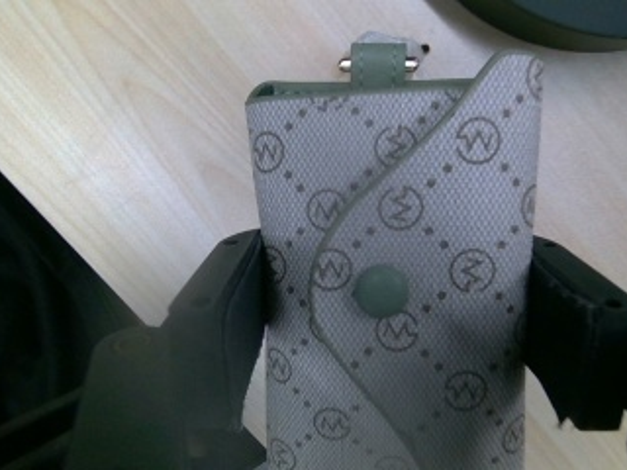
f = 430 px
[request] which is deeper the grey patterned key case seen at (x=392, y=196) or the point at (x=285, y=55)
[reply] The point at (x=285, y=55) is deeper.
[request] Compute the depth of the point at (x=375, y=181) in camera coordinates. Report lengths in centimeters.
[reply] Estimated at 7.7cm.
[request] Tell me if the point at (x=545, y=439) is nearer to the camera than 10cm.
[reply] no
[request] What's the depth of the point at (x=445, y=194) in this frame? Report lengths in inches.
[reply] 2.9in.
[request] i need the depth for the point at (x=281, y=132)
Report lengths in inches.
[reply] Looks like 3.2in.
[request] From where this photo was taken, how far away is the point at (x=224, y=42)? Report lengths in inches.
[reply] Depth: 6.3in.
